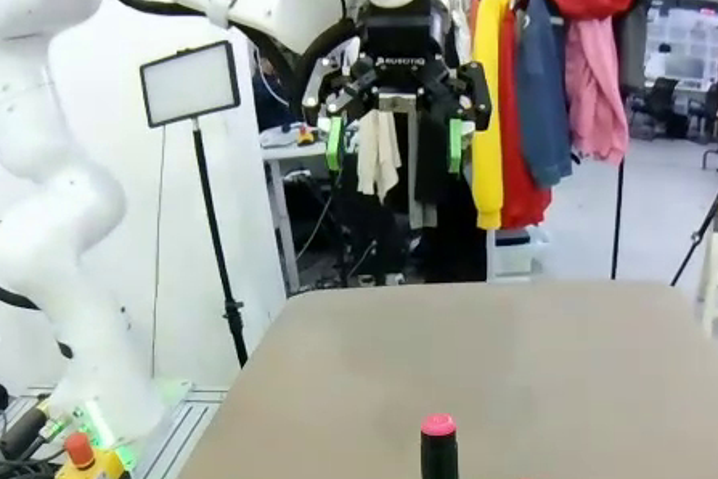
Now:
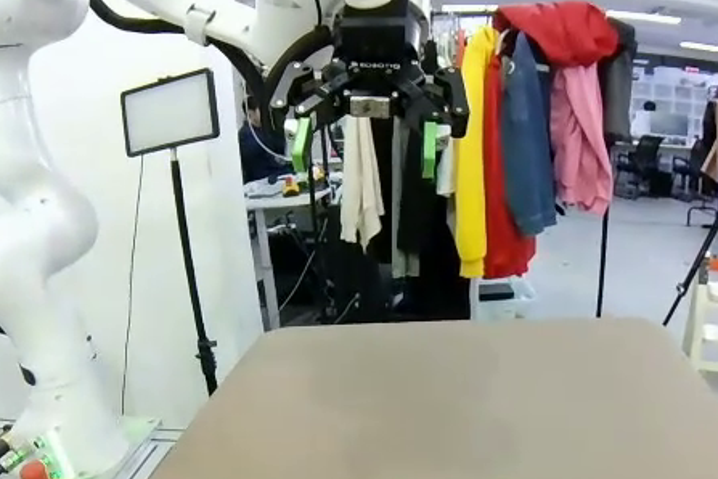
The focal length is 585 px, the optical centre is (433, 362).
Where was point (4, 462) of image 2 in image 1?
[44, 432]
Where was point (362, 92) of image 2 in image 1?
[389, 89]
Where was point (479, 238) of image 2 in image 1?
[496, 190]
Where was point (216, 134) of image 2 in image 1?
[236, 103]
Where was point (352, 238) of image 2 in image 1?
[370, 190]
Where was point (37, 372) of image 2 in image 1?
[74, 346]
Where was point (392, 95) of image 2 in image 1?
[418, 92]
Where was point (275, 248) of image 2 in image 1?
[290, 196]
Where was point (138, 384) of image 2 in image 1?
[163, 341]
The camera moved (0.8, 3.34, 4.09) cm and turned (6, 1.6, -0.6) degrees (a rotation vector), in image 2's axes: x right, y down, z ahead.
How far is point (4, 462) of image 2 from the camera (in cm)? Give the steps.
Same point in image 1: (44, 432)
Lens distortion: too large to triangulate
Depth ≈ 66.9 cm
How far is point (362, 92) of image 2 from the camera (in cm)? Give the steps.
Same point in image 1: (389, 89)
Lens distortion: too large to triangulate
Depth ≈ 42.9 cm
